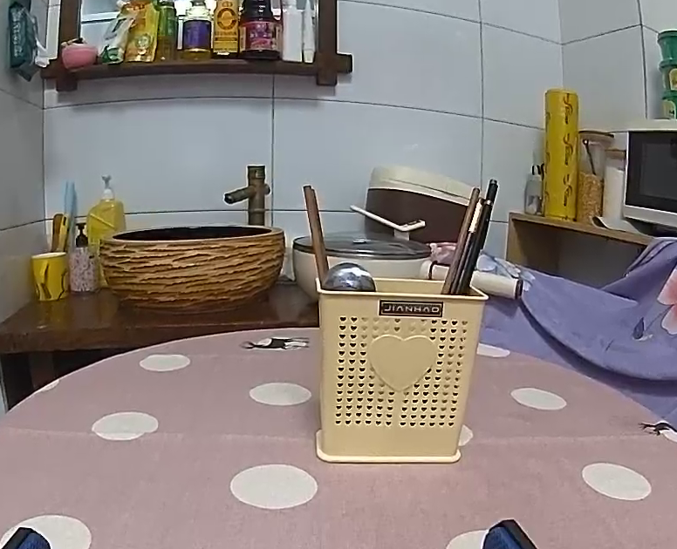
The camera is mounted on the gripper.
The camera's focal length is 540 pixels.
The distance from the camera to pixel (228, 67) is 124.0cm.
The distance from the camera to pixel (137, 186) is 129.8cm.
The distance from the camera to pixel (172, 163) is 131.2cm.
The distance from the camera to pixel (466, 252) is 50.0cm.
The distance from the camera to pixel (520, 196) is 156.1cm.
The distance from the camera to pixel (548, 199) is 141.4cm.
